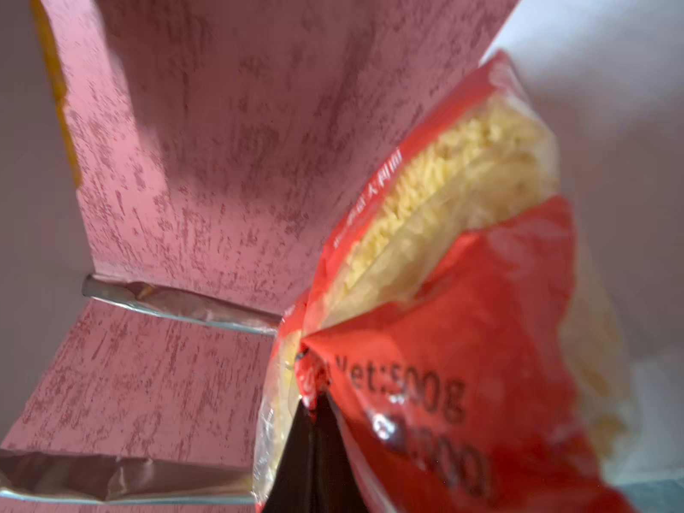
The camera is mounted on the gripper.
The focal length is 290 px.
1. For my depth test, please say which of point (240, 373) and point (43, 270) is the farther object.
point (240, 373)
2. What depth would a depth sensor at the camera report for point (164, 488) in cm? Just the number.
23.4
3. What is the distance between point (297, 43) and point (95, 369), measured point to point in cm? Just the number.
76.0
